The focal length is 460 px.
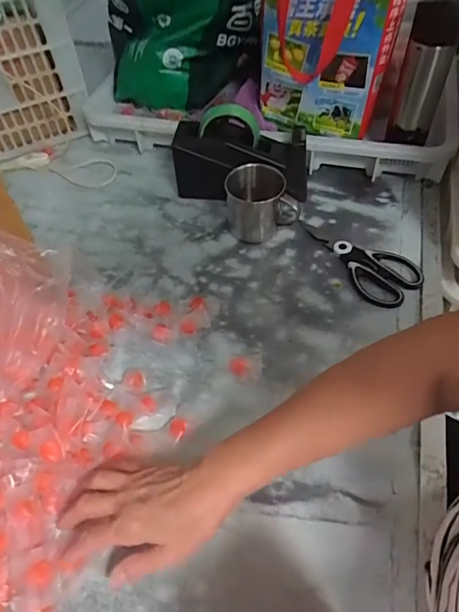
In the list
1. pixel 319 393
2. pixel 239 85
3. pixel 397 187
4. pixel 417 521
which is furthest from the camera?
pixel 239 85

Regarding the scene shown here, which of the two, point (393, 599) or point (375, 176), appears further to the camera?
point (375, 176)

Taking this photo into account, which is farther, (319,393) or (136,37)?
(136,37)

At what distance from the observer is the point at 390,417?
358mm

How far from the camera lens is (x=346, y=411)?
1.182 ft

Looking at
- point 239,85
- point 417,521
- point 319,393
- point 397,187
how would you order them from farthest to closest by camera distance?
point 239,85, point 397,187, point 417,521, point 319,393

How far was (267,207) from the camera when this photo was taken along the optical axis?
24.94 inches

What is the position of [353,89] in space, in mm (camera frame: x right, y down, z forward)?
(173, -302, 636)

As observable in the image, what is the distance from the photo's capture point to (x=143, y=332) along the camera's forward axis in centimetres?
56.1

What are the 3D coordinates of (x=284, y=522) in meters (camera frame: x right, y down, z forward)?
(0.051, 0.201, 0.424)

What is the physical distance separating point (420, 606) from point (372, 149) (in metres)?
0.571

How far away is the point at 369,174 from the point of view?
74.3cm

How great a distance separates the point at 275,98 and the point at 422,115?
22.8 centimetres

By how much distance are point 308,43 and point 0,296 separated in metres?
0.530

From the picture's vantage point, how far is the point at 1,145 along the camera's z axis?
80.3 centimetres

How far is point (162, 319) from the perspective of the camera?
571 millimetres

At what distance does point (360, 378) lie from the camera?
1.199 feet

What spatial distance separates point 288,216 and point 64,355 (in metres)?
0.389

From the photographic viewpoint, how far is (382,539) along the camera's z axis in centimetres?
41.0

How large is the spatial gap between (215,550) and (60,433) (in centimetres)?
18.4

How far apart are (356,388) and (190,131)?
46.1cm

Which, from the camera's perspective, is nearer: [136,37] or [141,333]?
[141,333]

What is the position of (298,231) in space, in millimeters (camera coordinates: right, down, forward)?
(101, -108, 667)
